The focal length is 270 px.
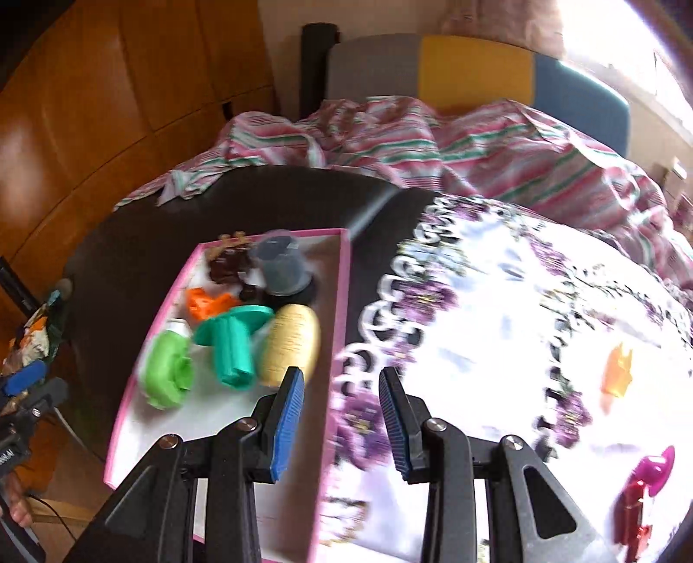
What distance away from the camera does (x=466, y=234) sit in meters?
0.303

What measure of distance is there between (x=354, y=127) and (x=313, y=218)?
0.408m

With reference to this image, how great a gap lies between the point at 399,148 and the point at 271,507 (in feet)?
2.087

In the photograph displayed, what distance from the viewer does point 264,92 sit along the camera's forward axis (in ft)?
3.434

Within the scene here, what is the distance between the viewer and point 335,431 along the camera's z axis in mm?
176

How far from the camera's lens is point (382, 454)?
0.163 meters

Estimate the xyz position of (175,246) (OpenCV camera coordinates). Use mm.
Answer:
(-276, -95, 378)

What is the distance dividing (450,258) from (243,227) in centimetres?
29.3

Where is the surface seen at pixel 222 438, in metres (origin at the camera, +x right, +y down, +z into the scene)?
(-0.036, 0.042, 0.068)

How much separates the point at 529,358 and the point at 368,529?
19.7cm

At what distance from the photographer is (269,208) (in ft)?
1.314

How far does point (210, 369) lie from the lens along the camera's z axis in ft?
0.717

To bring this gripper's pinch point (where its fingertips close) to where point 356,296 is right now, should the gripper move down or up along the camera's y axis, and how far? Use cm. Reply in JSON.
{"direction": "up", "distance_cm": 4.3}

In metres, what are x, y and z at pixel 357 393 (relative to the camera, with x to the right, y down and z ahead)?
(0.013, 0.069, 0.195)

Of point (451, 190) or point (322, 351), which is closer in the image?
point (322, 351)

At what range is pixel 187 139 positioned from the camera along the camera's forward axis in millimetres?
843

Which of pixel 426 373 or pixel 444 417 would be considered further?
pixel 426 373

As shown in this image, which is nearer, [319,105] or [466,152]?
[466,152]

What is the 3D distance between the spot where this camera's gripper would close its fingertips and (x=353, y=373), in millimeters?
80

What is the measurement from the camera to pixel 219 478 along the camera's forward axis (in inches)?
2.09

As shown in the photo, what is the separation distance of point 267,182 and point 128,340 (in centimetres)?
37.5

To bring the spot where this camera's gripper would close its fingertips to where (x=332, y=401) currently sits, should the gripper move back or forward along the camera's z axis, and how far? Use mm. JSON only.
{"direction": "forward", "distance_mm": 33}

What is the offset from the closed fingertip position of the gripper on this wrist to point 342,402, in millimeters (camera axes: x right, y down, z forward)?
(1, 38, 62)

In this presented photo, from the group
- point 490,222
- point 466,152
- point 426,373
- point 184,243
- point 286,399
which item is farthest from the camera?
point 466,152

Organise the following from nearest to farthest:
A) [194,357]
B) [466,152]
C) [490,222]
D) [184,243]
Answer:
[194,357], [490,222], [184,243], [466,152]

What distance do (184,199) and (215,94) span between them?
0.818 m

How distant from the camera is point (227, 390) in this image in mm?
204
